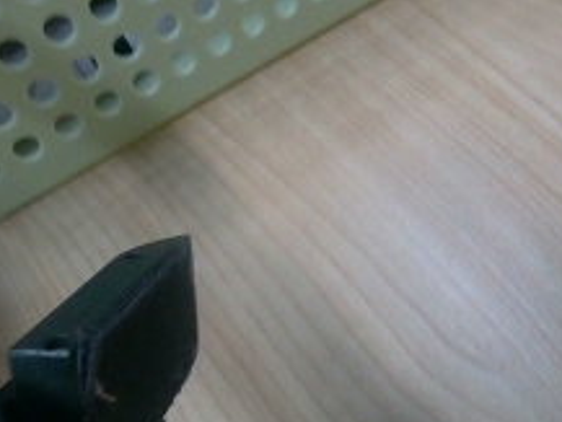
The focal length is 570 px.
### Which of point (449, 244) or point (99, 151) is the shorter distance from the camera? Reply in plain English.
Between point (449, 244) and point (99, 151), the one that comes first in depth is point (449, 244).

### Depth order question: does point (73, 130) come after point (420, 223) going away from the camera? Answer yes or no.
Yes.

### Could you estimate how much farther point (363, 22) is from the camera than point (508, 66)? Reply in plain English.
Depth-wise, point (363, 22) exceeds point (508, 66) by 0.032 meters.

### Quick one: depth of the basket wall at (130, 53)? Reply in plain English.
In this image, the depth of the basket wall at (130, 53) is roughly 0.200 meters.

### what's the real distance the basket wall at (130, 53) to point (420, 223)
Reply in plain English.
Measured in 3D, the distance from the basket wall at (130, 53) to point (420, 223) is 0.113 meters.

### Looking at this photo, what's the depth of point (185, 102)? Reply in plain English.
From the look of it, point (185, 102) is 0.224 meters from the camera.

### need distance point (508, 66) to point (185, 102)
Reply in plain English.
Measured in 3D, the distance from point (508, 66) to point (185, 102) is 0.124 meters.

